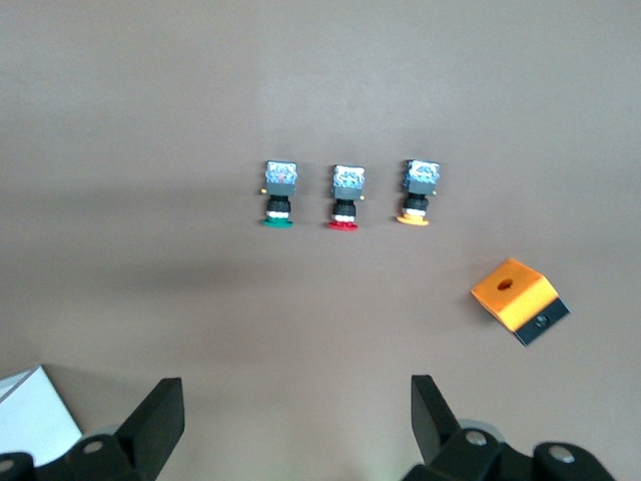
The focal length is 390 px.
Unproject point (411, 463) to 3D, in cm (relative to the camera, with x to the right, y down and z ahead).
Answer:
(14.1, 35.3, 61.3)

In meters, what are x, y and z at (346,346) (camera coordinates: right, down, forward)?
(0.032, 0.146, 0.544)

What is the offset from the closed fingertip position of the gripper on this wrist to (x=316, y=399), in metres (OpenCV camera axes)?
(0.002, 0.170, 0.400)

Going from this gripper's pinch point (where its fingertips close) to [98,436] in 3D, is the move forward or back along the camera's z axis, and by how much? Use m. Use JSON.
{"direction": "back", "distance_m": 0.054}

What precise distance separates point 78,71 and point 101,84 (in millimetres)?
26

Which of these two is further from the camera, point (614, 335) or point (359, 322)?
point (614, 335)

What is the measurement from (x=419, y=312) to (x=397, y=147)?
227 millimetres

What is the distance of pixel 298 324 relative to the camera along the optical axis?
528 millimetres

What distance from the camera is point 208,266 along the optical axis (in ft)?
1.622

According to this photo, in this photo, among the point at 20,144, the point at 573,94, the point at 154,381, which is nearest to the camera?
the point at 20,144

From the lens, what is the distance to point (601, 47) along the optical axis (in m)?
0.463

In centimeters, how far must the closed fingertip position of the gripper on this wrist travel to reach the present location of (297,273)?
34.6

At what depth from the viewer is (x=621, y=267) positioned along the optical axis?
1.796 ft

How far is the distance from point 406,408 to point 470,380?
105 millimetres

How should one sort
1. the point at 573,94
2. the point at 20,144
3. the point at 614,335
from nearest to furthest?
the point at 20,144 → the point at 573,94 → the point at 614,335

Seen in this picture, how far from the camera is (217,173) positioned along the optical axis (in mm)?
465

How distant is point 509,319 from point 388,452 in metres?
0.299

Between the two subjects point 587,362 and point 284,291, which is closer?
point 284,291

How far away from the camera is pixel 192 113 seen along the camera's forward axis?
17.50 inches

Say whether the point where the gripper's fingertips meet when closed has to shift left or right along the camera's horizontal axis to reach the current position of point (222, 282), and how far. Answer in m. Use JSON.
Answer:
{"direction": "left", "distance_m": 0.119}

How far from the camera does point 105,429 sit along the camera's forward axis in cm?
54.3

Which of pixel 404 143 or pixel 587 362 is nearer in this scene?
pixel 404 143

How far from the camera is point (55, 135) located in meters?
0.437

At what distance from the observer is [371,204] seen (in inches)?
19.38

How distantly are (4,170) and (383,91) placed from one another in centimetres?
44.8

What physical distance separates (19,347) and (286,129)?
44.6 centimetres

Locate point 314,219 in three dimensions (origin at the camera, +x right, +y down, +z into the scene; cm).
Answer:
(-1.0, -2.8, 49.1)
